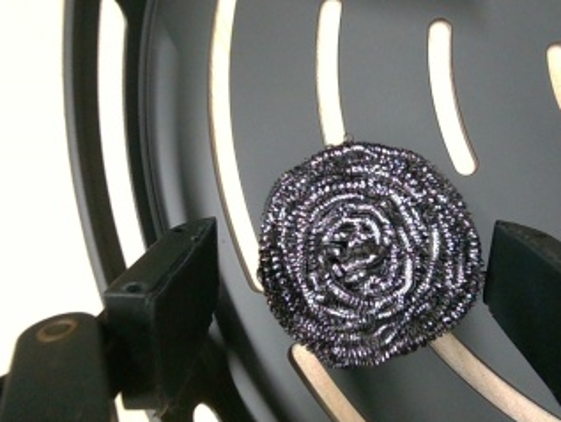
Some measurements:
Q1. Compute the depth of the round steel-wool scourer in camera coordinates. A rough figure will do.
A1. 9cm

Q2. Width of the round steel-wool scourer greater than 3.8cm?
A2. yep

